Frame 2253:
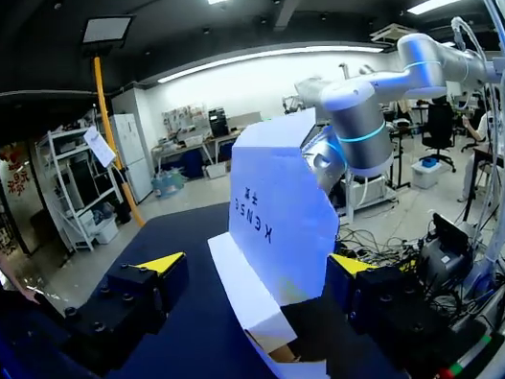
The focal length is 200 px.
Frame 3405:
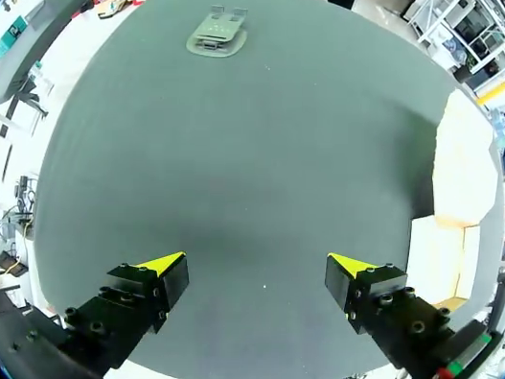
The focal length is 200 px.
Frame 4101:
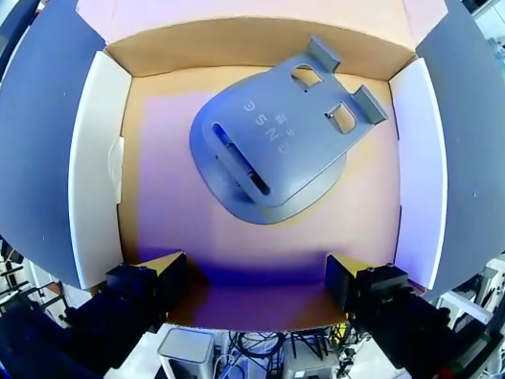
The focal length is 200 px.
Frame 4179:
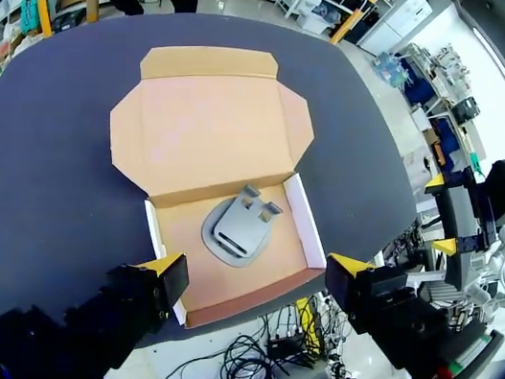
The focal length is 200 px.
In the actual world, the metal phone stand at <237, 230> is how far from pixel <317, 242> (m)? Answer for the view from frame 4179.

0.10 m

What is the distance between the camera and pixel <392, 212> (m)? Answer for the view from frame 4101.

0.11 m

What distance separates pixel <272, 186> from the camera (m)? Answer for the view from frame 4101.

0.09 m

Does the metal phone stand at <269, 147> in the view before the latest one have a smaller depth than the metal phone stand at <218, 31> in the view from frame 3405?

Yes

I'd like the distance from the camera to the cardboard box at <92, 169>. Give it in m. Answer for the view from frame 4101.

0.09 m

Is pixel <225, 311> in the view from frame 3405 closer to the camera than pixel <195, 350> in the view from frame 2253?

Yes

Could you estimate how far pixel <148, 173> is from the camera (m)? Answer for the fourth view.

0.19 m

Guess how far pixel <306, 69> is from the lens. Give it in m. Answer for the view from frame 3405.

0.23 m

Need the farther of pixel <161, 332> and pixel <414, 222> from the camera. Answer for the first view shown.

Pixel <414, 222>

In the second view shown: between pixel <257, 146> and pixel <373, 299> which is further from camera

Pixel <257, 146>

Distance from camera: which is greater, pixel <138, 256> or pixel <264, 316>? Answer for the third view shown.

Pixel <138, 256>

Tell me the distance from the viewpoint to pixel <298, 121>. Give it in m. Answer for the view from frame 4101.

0.09 m

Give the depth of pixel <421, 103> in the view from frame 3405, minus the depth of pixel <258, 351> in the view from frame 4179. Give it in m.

-0.51 m

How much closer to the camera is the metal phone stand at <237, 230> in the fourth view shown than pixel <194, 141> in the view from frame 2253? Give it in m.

4.14 m

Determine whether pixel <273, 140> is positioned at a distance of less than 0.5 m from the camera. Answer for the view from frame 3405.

Yes

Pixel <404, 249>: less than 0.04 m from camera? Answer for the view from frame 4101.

No

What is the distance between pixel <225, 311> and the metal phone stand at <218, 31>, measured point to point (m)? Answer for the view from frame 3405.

0.34 m

